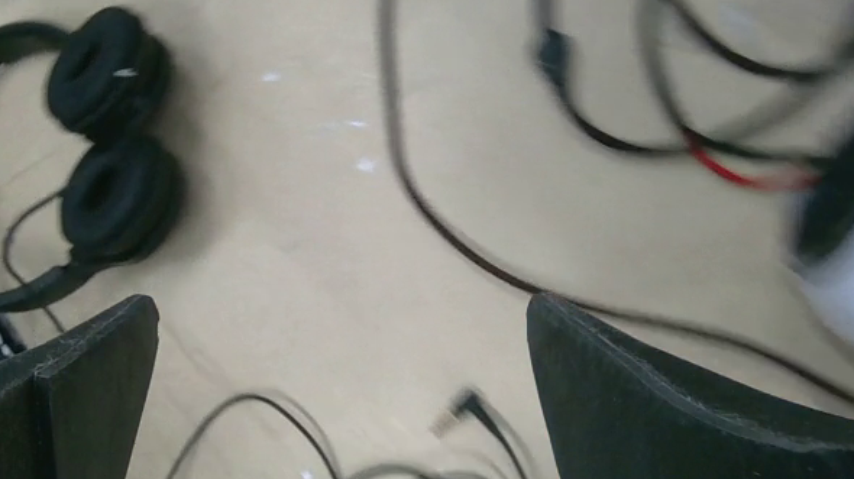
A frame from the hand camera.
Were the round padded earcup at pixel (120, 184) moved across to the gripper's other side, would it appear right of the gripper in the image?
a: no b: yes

b

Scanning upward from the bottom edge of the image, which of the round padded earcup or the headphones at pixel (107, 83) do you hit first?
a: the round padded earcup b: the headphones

a

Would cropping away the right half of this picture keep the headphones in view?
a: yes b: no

a

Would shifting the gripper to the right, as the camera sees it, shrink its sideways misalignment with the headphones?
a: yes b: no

b

